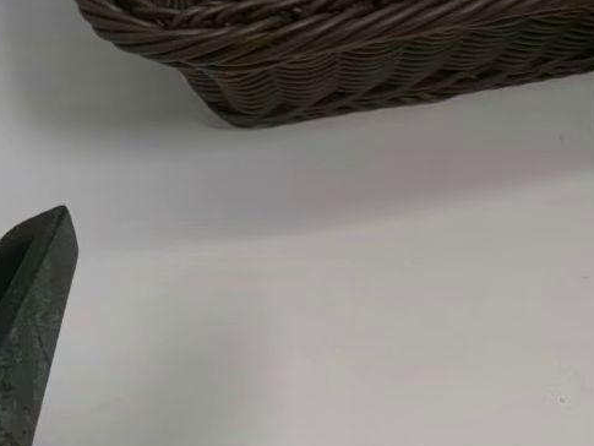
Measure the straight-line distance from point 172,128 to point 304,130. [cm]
5.5 cm

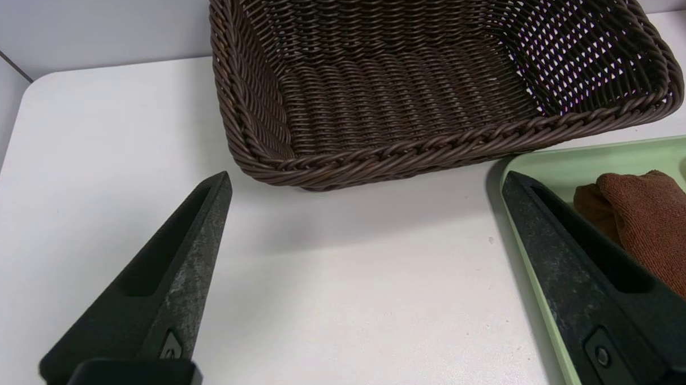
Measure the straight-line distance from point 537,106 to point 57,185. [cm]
43.6 cm

